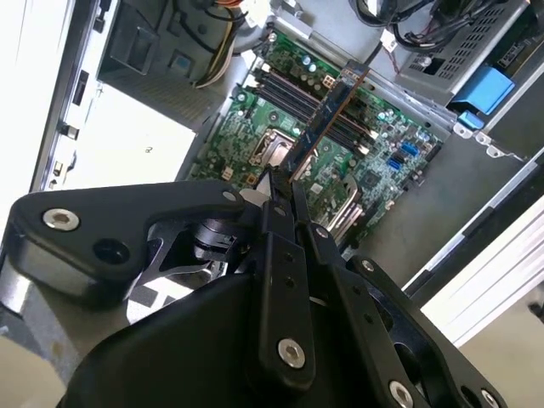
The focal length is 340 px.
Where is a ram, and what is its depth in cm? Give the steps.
Location: (327, 110)
Edge pixels: (287, 172), (360, 63)
Apparent size = sqrt((360 - 287)**2 + (172 - 63)**2) = 131 px
Actual size ~ 6.1 cm
Depth = focal length * actual size / apparent size = 340 * 6.1 / 131 = 15.8 cm
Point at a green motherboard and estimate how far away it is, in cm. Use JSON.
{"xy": [272, 128], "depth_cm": 40.5}
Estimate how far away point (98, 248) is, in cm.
6.8
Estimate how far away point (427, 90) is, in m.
0.300
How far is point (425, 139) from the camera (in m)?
0.398
